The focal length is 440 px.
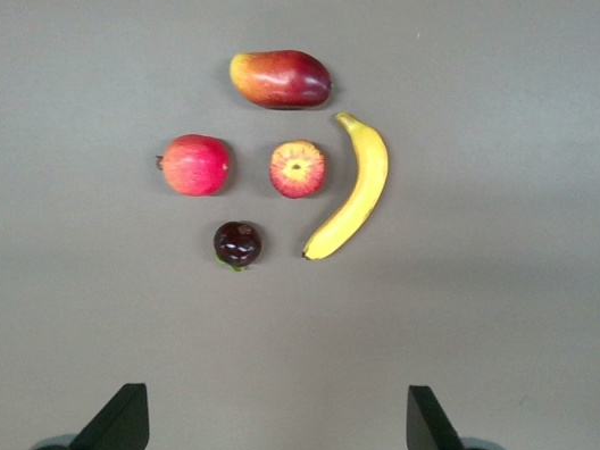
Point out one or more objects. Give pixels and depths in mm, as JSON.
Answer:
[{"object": "apple", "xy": [298, 169], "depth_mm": 521}, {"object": "banana", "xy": [357, 192], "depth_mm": 549}]

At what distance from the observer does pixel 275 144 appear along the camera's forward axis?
580 mm

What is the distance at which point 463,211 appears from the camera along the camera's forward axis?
1.918 feet

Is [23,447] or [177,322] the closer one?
[177,322]

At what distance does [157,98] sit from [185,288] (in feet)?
0.84

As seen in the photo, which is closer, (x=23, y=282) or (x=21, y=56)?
(x=21, y=56)

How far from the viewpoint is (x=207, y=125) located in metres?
0.58

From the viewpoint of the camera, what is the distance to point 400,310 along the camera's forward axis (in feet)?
2.00

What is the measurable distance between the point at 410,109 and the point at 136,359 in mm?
516

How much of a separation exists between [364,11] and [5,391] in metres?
0.74

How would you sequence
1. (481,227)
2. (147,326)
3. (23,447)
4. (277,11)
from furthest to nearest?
(23,447) > (147,326) > (481,227) > (277,11)

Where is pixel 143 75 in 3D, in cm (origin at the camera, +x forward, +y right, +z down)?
(56.9, -19.9, -19.0)

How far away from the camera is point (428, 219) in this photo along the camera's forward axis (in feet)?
1.93

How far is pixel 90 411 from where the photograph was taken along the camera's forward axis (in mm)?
652

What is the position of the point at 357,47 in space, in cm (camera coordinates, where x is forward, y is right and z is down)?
(55.6, 7.2, -22.2)

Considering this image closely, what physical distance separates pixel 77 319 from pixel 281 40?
0.48 metres

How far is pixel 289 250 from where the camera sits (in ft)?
1.98

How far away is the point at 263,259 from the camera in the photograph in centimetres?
60.5
